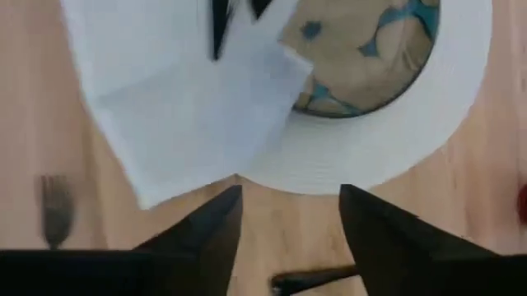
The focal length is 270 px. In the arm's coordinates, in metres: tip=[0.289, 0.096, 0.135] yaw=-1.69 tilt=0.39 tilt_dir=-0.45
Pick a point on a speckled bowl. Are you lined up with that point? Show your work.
Speckled bowl: at (365, 38)
Spot straight below the gripper: (254, 170)
Gap right in the image ≈ 0.106 m
Gap up in the image ≈ 0.131 m
Image right, in the arm's axes = (cos(yaw), sin(yaw)) = (cos(-1.69), sin(-1.69)) = (-0.119, -0.993)
Image up, in the arm's axes = (-sin(yaw), cos(yaw)) = (0.993, -0.119)
Move = gap right × image right + gap up × image up = 0.106 × (-0.119, -0.993) + 0.131 × (0.993, -0.119) = (0.117, -0.121) m
Goal = tip + move = (0.289, 0.096) + (0.117, -0.121) = (0.406, -0.025) m
Distance to move = √(0.117² + (-0.121)²) = 0.168 m
Lined up (within 0.02 m)? 0.168 ≥ 0.02, so no
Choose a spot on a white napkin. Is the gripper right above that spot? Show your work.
White napkin: at (189, 112)
Spot straight below the gripper: (254, 170)
Gap right in the image ≈ -0.061 m
Gap up in the image ≈ 0.053 m
Image right, in the arm's axes = (cos(yaw), sin(yaw)) = (cos(-1.69), sin(-1.69)) = (-0.119, -0.993)
Image up, in the arm's axes = (-sin(yaw), cos(yaw)) = (0.993, -0.119)
Move = gap right × image right + gap up × image up = -0.061 × (-0.119, -0.993) + 0.053 × (0.993, -0.119) = (0.060, 0.054) m
Goal = tip + move = (0.289, 0.096) + (0.060, 0.054) = (0.349, 0.150) m
Distance to move = √(0.060² + 0.054²) = 0.081 m
Lined up (within 0.02 m)? 0.081 ≥ 0.02, so no
